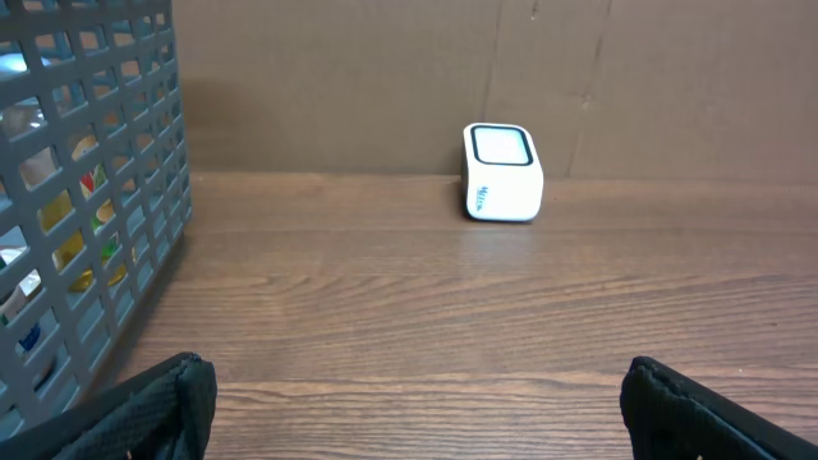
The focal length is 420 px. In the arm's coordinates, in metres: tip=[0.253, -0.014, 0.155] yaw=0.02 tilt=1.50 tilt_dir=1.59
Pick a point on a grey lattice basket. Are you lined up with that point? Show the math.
Grey lattice basket: at (97, 77)
Spot straight below the gripper: below the image
Offset right in the image ~ -0.184 m
Offset up in the image ~ 0.188 m
Image right, in the arm's axes = (cos(yaw), sin(yaw)) = (cos(0.02), sin(0.02)) = (1.000, 0.020)
Image up, in the arm's axes = (-sin(yaw), cos(yaw)) = (-0.020, 1.000)
Move = offset right * image right + offset up * image up = -0.184 * (1.000, 0.020) + 0.188 * (-0.020, 1.000) = (-0.188, 0.184) m
New position = tip + move = (0.253, -0.014) + (-0.188, 0.184) = (0.065, 0.170) m
Length of the move = sqrt((-0.188)**2 + 0.184**2) = 0.263 m
Lined up (within 0.02 m)? 0.263 >= 0.02, so no
